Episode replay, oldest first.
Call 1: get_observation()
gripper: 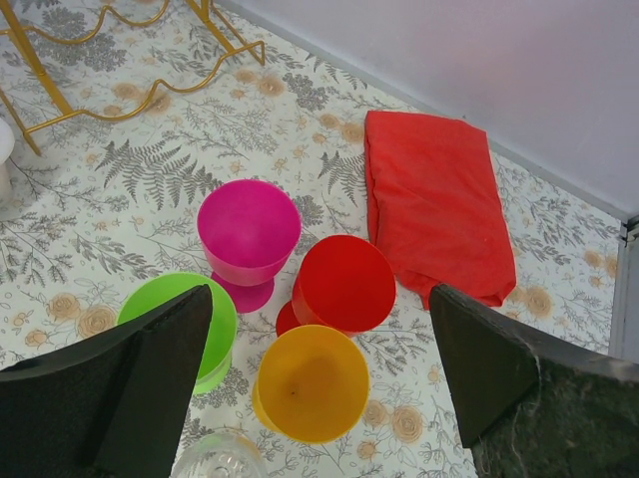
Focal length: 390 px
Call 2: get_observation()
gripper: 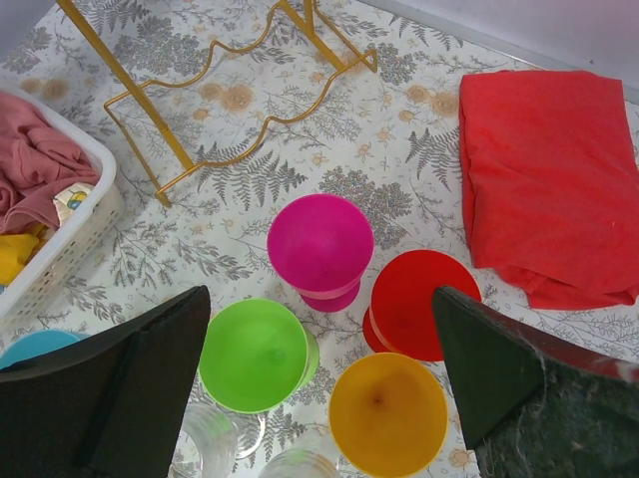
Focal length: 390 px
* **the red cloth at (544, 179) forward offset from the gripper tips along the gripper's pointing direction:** 0.268 m
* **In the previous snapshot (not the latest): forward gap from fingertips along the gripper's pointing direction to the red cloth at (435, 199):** 0.311 m
